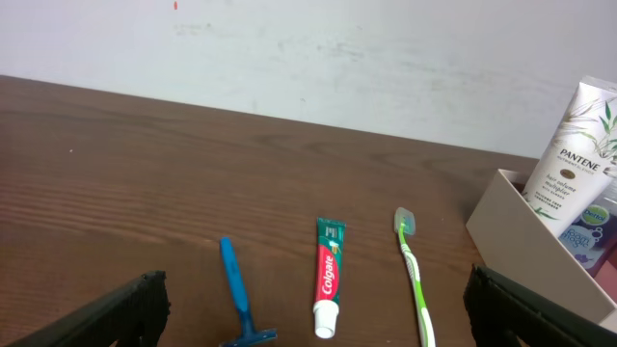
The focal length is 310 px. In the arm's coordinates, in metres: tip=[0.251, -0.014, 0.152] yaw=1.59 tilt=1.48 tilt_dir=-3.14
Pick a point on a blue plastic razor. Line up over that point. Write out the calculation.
Blue plastic razor: at (241, 299)
Where the gripper would land: below the image
Offset right in the image ≈ -0.027 m
Offset up in the image ≈ 0.102 m
Image right, in the arm's axes = (cos(yaw), sin(yaw)) = (cos(1.59), sin(1.59)) = (-0.019, 1.000)
Image up, in the arm's axes = (-sin(yaw), cos(yaw)) = (-1.000, -0.019)
Move = offset right * image right + offset up * image up = -0.027 * (-0.019, 1.000) + 0.102 * (-1.000, -0.019) = (-0.101, -0.029) m
Goal = tip + move = (0.251, -0.014) + (-0.101, -0.029) = (0.150, -0.043) m
Length of the move = sqrt((-0.101)^2 + (-0.029)^2) = 0.105 m
Lined up to begin with (within 0.02 m)? 0.105 >= 0.02, so no
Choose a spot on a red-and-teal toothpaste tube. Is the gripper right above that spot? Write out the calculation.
Red-and-teal toothpaste tube: at (331, 227)
Where the gripper would land: below the image
Offset right in the image ≈ 0.053 m
Offset up in the image ≈ 0.205 m
Image right, in the arm's axes = (cos(yaw), sin(yaw)) = (cos(1.59), sin(1.59)) = (-0.019, 1.000)
Image up, in the arm's axes = (-sin(yaw), cos(yaw)) = (-1.000, -0.019)
Move = offset right * image right + offset up * image up = 0.053 * (-0.019, 1.000) + 0.205 * (-1.000, -0.019) = (-0.206, 0.049) m
Goal = tip + move = (0.251, -0.014) + (-0.206, 0.049) = (0.045, 0.035) m
Length of the move = sqrt((-0.206)^2 + 0.049^2) = 0.212 m
Lined up (within 0.02 m)? 0.212 >= 0.02, so no
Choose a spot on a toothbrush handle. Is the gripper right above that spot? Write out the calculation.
Toothbrush handle: at (415, 276)
Where the gripper would land: below the image
Offset right in the image ≈ 0.138 m
Offset up in the image ≈ 0.152 m
Image right, in the arm's axes = (cos(yaw), sin(yaw)) = (cos(1.59), sin(1.59)) = (-0.019, 1.000)
Image up, in the arm's axes = (-sin(yaw), cos(yaw)) = (-1.000, -0.019)
Move = offset right * image right + offset up * image up = 0.138 * (-0.019, 1.000) + 0.152 * (-1.000, -0.019) = (-0.155, 0.135) m
Goal = tip + move = (0.251, -0.014) + (-0.155, 0.135) = (0.096, 0.121) m
Length of the move = sqrt((-0.155)^2 + 0.135^2) = 0.206 m
Lined up (within 0.02 m)? 0.206 >= 0.02, so no
